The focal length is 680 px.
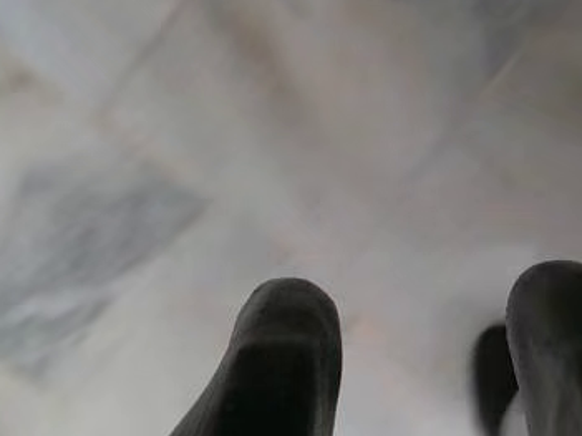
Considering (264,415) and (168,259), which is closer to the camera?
(264,415)

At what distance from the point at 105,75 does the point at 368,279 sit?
321mm

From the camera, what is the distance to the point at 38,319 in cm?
68.7

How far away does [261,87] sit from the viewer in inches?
25.90

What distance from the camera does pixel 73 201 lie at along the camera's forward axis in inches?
27.02

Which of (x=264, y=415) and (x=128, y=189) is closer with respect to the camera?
(x=264, y=415)

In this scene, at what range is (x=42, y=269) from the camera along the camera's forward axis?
2.260 ft

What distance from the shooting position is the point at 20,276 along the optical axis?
0.693 meters

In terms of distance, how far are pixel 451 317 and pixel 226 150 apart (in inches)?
10.44

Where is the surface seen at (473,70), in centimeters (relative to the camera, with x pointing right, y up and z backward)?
(16.9, 13.6, -62.1)

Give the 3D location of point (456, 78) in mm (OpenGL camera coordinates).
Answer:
(154, 128, -623)

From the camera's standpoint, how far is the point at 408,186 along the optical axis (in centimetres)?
62.5

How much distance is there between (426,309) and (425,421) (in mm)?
106

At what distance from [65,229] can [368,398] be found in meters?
0.336

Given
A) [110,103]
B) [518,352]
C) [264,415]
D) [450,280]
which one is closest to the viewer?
[264,415]

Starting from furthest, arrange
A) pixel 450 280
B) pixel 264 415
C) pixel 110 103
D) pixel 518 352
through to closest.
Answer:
pixel 110 103 > pixel 450 280 > pixel 518 352 > pixel 264 415

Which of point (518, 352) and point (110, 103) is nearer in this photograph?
point (518, 352)

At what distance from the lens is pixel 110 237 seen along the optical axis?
677 millimetres

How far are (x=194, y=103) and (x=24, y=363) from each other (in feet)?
1.000

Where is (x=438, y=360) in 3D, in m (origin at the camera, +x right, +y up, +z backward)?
(0.137, -0.133, -0.609)

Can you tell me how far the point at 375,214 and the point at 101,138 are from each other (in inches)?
10.79

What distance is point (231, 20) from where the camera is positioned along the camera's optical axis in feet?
2.192

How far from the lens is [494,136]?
0.614 metres
